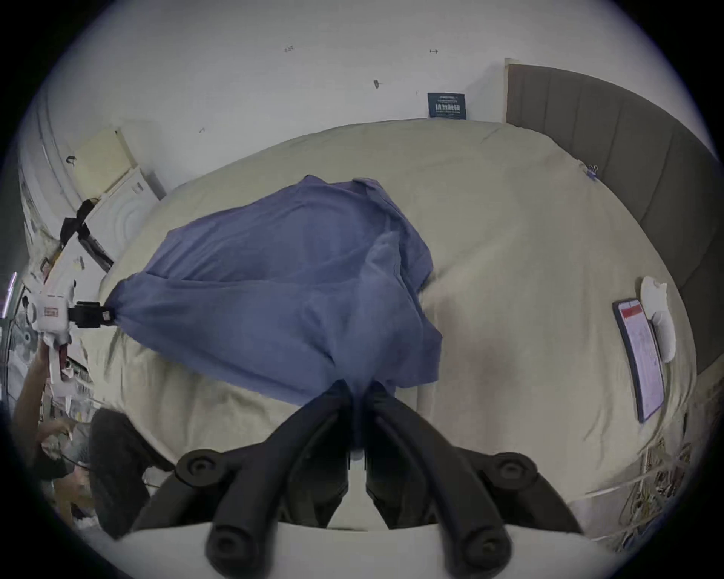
Camera-to-point at (417, 179) range?
(1) 715 mm
(2) 485 mm
(3) 329 mm

3

Distance from camera: which is greater, the point at (424, 297) or the point at (425, 458)?
(1) the point at (425, 458)
(2) the point at (424, 297)

2

Can you tell how far the point at (513, 372) is from the camera?
(1) 148 mm
(2) 97 mm

1

Let me check the distance from the point at (209, 189) to the point at (409, 422).
(1) 613 mm
(2) 919 mm

2

